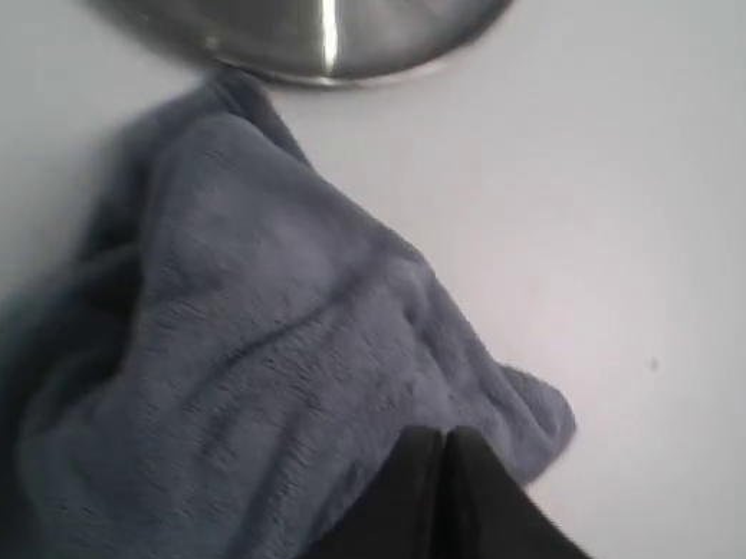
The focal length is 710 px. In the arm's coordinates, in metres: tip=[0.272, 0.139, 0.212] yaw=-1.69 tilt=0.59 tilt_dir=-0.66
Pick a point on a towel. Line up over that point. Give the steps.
Towel: pixel (219, 359)
Spot straight below the gripper: (327, 469)
Offset right in the picture: about -0.031 m
Offset up in the picture: about 0.033 m
Picture right, in the arm's axes = (cos(yaw), sin(yaw)) = (cos(-1.69), sin(-1.69)) = (-0.119, -0.993)
Picture up, in the arm's axes = (-sin(yaw), cos(yaw)) = (0.993, -0.119)
Move = offset right * picture right + offset up * picture up = -0.031 * (-0.119, -0.993) + 0.033 * (0.993, -0.119) = (0.036, 0.027) m
New position = tip + move = (0.272, 0.139) + (0.036, 0.027) = (0.308, 0.166) m
Distance to move = sqrt(0.036^2 + 0.027^2) = 0.045 m
Lined up before moving (within 0.02 m)? 0.045 >= 0.02, so no
